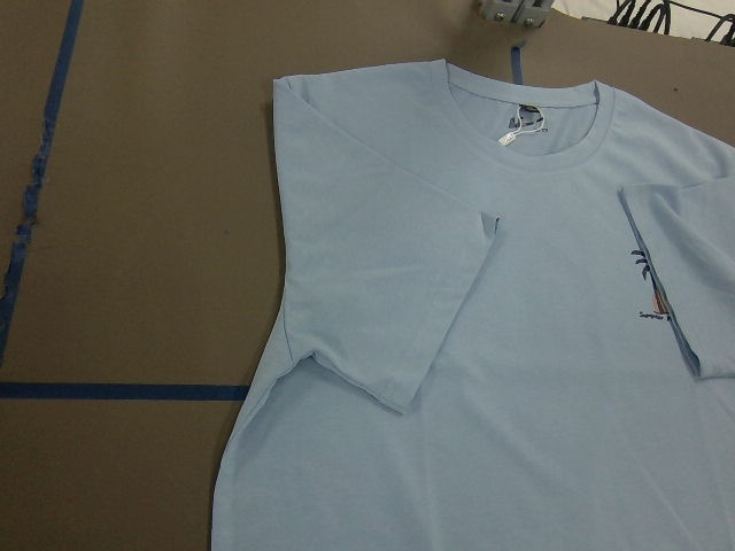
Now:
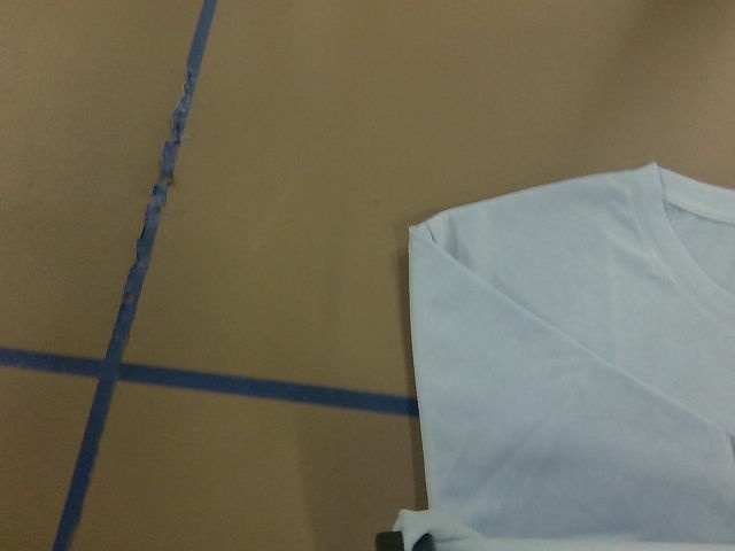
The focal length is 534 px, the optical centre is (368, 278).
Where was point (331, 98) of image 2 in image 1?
[180, 144]
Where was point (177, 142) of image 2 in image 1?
[38, 186]
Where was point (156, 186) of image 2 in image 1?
[20, 226]
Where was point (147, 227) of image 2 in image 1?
[14, 262]
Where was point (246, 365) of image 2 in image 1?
[115, 375]
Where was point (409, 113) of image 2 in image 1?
[248, 156]
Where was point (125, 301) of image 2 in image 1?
out of view
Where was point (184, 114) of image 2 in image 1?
[44, 160]
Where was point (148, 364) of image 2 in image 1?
[24, 382]
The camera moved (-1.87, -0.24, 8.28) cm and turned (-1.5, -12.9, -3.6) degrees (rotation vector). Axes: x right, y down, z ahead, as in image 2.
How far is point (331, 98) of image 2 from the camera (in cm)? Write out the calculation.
Same point in image 1: (180, 144)
Lens distortion: small
Corrected for the turn = (180, 144) rotated by (1.5, 12.9, 3.6) degrees = (315, 129)
Disparity in y = 129 - 98 = 31 px
Pixels from centre = 129 - 278 = -149 px
Depth = (focal length · move down - pixels from centre · move ahead) / disparity = (534 · (-0.24) - (-149) · 8.28) / 31 = (-128.16 - (-1233.72)) / 31 = 1105.56 / 31 = 35.7 cm
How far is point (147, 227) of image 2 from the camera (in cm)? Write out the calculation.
Same point in image 1: (14, 262)
Lens distortion: small
Corrected for the turn = (14, 262) rotated by (1.5, 12.9, 3.6) degrees = (168, 234)
Disparity in x = 168 - 147 = 21 px
Pixels from centre = 168 - 368 = -200 px
Depth = (focal length · move right - pixels from centre · move ahead) / disparity = (534 · (-1.87) - (-200) · 8.28) / 21 = (-998.58 - (-1656)) / 21 = 657.42 / 21 = 31.3 cm
